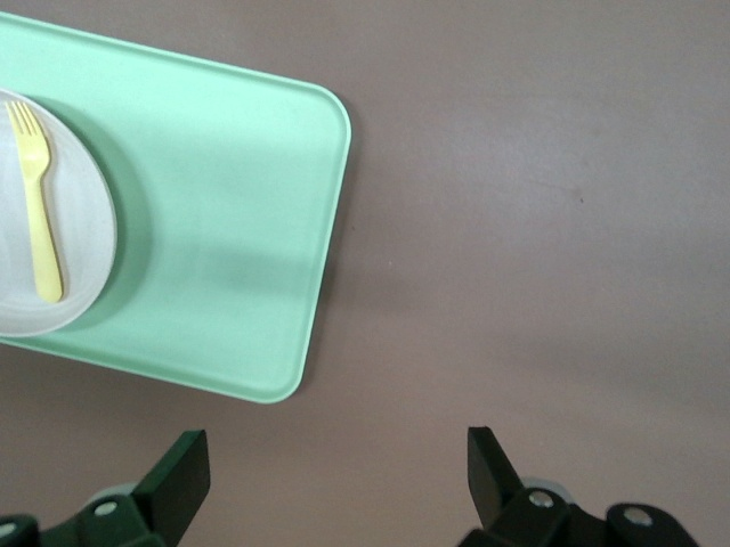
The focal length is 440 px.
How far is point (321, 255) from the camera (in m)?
0.358
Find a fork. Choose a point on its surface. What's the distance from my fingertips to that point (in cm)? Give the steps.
Where the fingertips would meet: at (338, 435), depth ≈ 16.4 cm
Fork: at (34, 153), depth ≈ 33.9 cm
Ahead = object depth - fingertip depth = 33.9 - 16.4 = 17.5 cm
Right of the fingertips ≈ -24.8 cm
Down from the fingertips ≈ -15.5 cm
Total distance = √(ahead² + right² + down²) = √(17.5² + (-24.8)² + (-15.5)²) = 34.1 cm
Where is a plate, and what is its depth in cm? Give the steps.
Position in the image: (80, 205)
Edge pixels: (58, 120), (58, 328)
Span in pixels = 328 - 120 = 208 px
Physical span ≈ 17.3 cm
Distance = focal length × physical span / span in pixels = 440 × 17.3 / 208 = 36.6 cm
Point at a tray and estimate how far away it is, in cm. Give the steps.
Position in the image: (221, 158)
Edge pixels: (111, 367), (183, 56)
Span in pixels = √((183 - 111)² + (367 - 56)²) = 319 px
Physical span ≈ 27.3 cm
Distance = focal length × physical span / span in pixels = 440 × 27.3 / 319 = 37.7 cm
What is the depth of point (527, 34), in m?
0.310
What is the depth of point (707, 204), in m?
0.331
